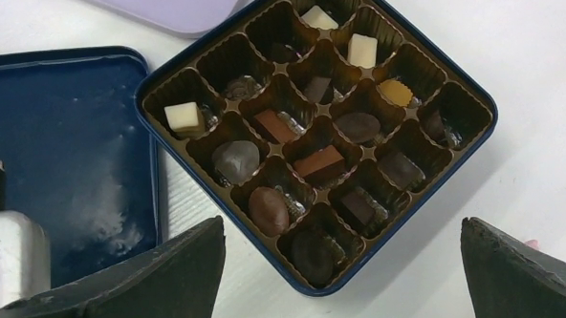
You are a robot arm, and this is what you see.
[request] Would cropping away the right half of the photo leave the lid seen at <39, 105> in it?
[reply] yes
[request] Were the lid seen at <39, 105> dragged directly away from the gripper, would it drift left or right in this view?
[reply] left
